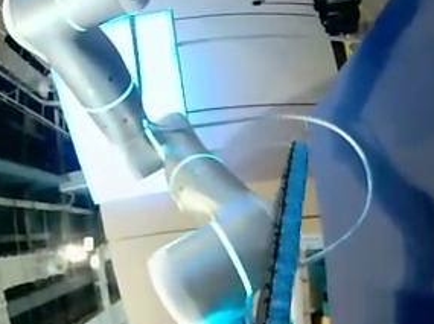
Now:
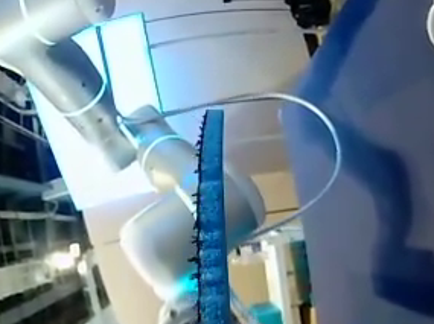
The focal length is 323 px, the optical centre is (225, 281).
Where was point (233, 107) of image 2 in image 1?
[258, 112]
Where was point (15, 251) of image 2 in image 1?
[29, 241]
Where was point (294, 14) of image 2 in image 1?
[323, 21]
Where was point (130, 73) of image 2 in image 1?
[158, 74]
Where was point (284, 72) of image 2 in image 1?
[310, 78]
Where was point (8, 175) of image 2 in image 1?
[27, 165]
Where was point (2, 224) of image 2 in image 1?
[17, 213]
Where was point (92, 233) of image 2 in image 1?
[107, 228]
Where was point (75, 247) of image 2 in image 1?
[89, 240]
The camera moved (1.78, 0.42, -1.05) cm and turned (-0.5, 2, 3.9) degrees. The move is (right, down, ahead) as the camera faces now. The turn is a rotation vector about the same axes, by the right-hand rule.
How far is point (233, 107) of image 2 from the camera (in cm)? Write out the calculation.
Same point in image 1: (258, 112)
Lens distortion: too large to triangulate
Depth ≈ 196.7 cm
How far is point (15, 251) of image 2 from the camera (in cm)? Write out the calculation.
Same point in image 1: (29, 241)
Lens distortion: too large to triangulate
Depth ≈ 439.5 cm
